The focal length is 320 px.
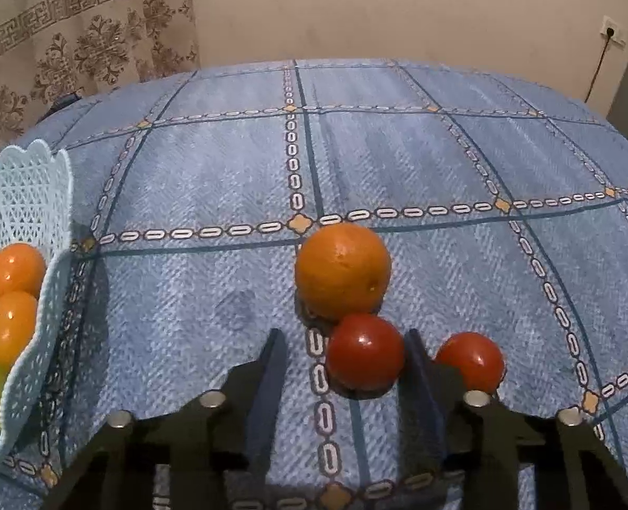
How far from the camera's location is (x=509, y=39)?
2.544ft

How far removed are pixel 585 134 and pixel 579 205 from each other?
5.98 inches

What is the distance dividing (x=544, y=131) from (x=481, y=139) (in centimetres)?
9.4

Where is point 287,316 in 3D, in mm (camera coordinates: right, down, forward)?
(-12, 26, 137)

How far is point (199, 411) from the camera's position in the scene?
0.242 ft

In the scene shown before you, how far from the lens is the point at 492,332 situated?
0.13 metres

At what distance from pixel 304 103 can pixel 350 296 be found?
203mm

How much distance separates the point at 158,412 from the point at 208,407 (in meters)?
0.05

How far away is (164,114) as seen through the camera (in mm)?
248

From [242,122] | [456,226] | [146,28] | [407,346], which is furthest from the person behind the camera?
[146,28]

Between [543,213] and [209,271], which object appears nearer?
[209,271]

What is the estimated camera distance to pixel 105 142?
0.22 meters

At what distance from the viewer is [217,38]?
2.629 ft

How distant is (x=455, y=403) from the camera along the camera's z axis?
0.237 ft

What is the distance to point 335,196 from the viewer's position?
18.0cm

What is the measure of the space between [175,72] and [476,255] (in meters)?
1.01

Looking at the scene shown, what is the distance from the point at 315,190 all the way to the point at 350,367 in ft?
0.36

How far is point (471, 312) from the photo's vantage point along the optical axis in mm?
136

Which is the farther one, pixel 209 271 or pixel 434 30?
pixel 434 30

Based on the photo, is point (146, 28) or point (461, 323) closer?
point (461, 323)

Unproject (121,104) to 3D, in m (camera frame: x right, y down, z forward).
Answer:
(-0.214, -0.163, 0.280)

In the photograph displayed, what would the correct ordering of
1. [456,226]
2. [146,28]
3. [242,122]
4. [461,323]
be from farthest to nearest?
[146,28]
[242,122]
[456,226]
[461,323]

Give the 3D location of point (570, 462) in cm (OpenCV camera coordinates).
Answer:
(5.5, 4.6, 4.3)
